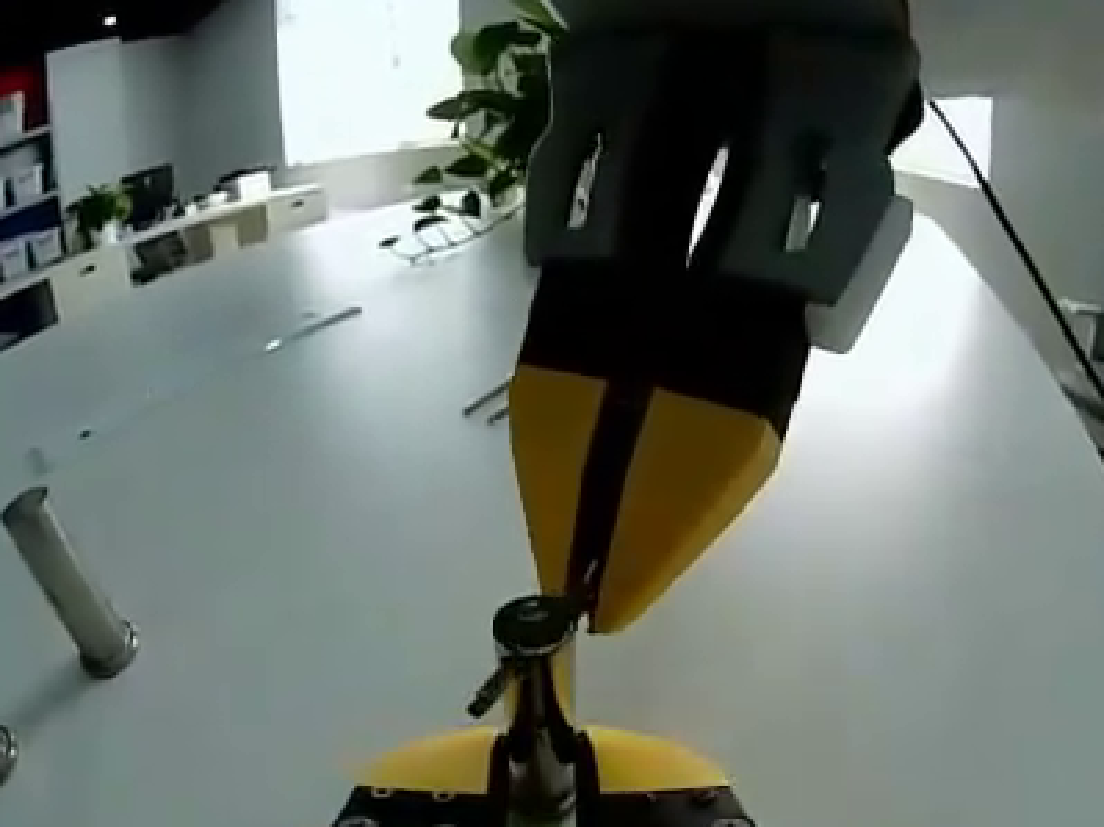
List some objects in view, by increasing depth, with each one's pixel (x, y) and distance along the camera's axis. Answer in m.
1. silver metal cylinder: [535, 637], 0.095 m
2. silver metal cylinder: [103, 640], 0.152 m
3. white cabinet: [95, 277], 2.082 m
4. green potted plant: [98, 214], 2.288 m
5. white cabinet: [286, 211], 2.830 m

